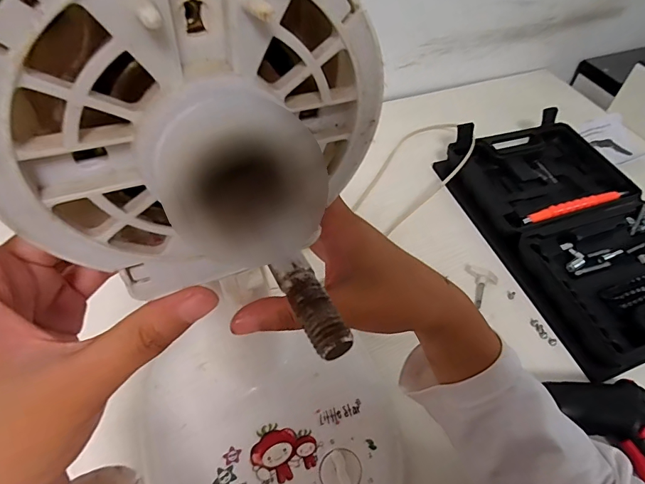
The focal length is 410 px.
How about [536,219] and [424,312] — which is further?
[536,219]

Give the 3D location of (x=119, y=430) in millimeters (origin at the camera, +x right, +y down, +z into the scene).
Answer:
(-149, 139, 319)

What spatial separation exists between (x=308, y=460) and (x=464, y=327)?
163 mm

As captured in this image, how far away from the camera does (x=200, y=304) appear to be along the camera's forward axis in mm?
151

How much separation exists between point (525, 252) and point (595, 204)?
140 millimetres

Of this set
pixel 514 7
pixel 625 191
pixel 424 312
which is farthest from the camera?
pixel 514 7

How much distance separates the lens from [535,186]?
0.527 metres

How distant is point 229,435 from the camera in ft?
1.035

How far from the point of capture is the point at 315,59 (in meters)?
0.110

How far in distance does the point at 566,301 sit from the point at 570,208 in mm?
148

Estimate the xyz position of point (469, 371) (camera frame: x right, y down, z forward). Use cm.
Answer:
(9.0, 7.8, 24.1)

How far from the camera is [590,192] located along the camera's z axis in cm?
51.9

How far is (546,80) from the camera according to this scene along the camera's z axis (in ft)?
2.462

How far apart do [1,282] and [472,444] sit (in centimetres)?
25.9

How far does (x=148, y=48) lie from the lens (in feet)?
0.297

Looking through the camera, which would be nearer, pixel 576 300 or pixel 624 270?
pixel 576 300

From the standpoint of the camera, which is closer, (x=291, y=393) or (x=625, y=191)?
(x=291, y=393)

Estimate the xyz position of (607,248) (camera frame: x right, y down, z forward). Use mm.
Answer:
(348, 8, 468)

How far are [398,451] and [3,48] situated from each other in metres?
0.324

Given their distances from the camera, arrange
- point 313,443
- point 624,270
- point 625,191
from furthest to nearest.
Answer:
1. point 625,191
2. point 624,270
3. point 313,443

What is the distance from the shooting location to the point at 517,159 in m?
0.544

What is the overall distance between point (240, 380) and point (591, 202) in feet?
1.524

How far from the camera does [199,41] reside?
0.100m
